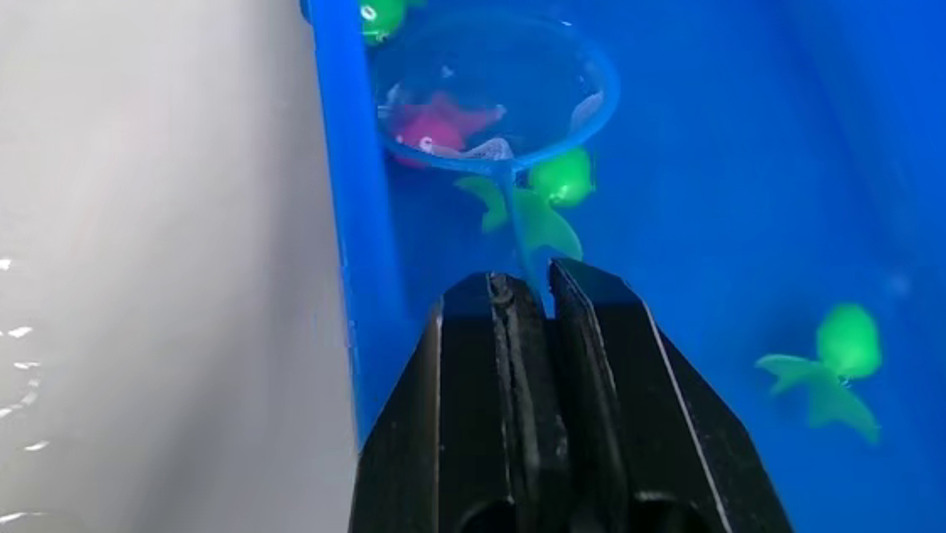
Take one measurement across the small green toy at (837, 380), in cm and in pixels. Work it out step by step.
Actual size ≈ 2.8 cm
Endpoints: (816, 348), (877, 437)
Size in pixels = √((877 - 816)² + (437 - 348)²) = 108 px
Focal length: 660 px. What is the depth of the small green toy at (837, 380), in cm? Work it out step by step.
Distance from the camera = focal length · actual size / size in pixels = 660 · 2.8 / 108 = 17.1 cm
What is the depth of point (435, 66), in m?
0.193
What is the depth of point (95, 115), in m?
0.197
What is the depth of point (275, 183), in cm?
19.7
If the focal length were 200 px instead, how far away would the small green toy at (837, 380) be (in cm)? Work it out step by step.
Distance from the camera = focal length · actual size / size in pixels = 200 · 2.8 / 108 = 5.2 cm
